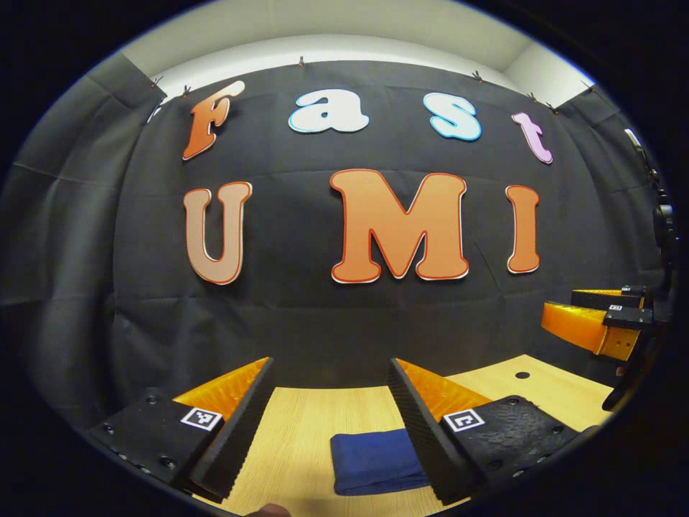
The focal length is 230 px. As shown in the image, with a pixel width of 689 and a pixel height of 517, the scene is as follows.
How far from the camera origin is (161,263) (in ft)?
1.83

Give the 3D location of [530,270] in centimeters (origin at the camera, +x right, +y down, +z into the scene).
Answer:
(64.3, 3.9, 60.0)

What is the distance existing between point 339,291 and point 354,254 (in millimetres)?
114

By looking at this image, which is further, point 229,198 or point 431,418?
point 229,198

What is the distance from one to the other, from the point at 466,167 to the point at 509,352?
0.74m

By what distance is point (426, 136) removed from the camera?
55.5 centimetres

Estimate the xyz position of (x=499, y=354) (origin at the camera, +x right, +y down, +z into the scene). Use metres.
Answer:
(0.567, 0.385, 0.626)

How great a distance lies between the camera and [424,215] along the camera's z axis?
563 millimetres

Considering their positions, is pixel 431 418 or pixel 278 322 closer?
pixel 431 418

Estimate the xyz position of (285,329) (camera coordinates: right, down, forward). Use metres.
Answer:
(-0.161, 0.219, 0.585)

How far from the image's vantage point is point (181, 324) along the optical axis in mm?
586

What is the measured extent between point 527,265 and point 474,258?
25.4 cm

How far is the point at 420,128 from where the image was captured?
21.83 inches

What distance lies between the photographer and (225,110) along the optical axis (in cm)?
51.7

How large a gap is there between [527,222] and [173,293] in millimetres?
1189

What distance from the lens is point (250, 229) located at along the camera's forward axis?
558mm

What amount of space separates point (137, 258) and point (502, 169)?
49.22 inches

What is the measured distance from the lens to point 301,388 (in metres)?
0.63

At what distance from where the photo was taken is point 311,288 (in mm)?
573

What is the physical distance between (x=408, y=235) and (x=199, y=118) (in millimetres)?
799

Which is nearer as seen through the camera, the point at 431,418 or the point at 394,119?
the point at 431,418
